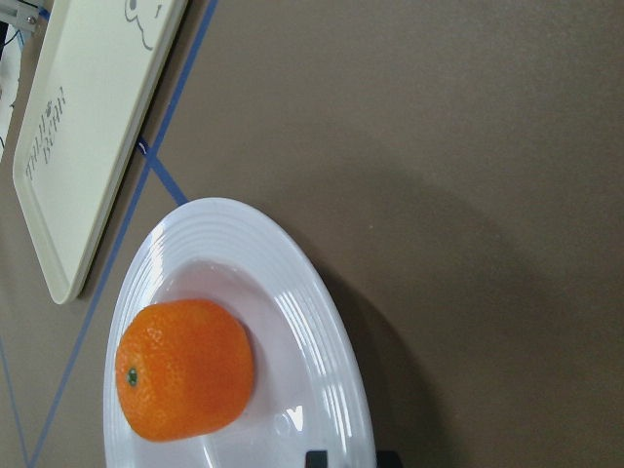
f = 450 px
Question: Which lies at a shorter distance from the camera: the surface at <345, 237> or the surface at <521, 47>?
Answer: the surface at <521, 47>

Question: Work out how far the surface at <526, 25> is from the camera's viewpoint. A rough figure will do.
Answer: 0.16 metres

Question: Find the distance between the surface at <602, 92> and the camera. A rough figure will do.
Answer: 0.14 metres

